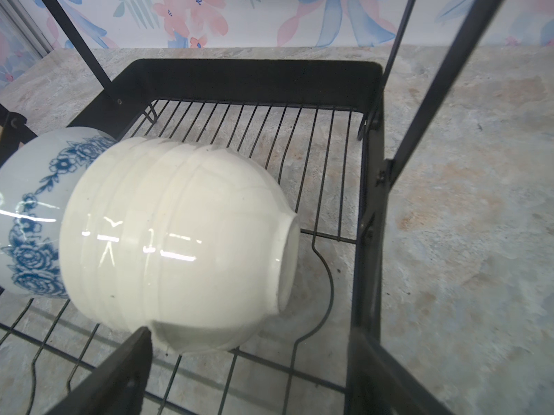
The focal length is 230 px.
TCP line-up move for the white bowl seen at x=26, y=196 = left by 11.1 centimetres / up by 3.9 centimetres
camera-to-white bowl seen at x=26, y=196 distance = 11.8 centimetres
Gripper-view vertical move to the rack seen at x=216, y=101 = up
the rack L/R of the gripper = left
